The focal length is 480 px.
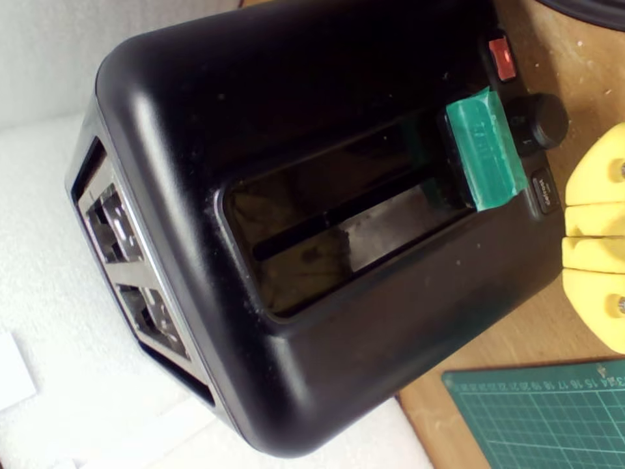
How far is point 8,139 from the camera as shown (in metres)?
0.583

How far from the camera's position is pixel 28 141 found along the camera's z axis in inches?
23.25

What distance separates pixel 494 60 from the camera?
0.581 feet

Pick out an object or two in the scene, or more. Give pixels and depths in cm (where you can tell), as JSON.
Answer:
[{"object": "toaster", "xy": [257, 260]}, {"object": "translucent knob", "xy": [485, 159]}, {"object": "small red button", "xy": [502, 59]}, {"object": "black dial", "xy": [539, 120], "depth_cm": 16.8}]

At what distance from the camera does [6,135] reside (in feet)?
1.910
